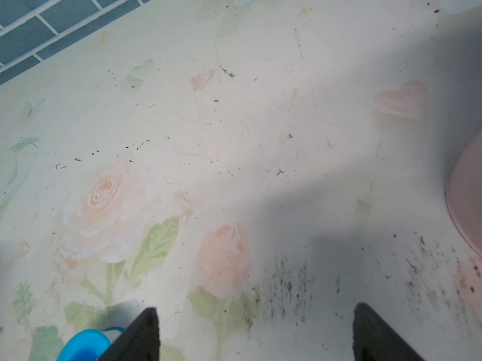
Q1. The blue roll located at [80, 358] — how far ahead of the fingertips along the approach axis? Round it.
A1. 0.04 m

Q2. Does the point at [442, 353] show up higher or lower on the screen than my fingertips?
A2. lower

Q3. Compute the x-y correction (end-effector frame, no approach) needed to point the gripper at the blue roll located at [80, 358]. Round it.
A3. 0.12 m to the left, 0.09 m down

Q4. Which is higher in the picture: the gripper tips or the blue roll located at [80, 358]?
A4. the gripper tips

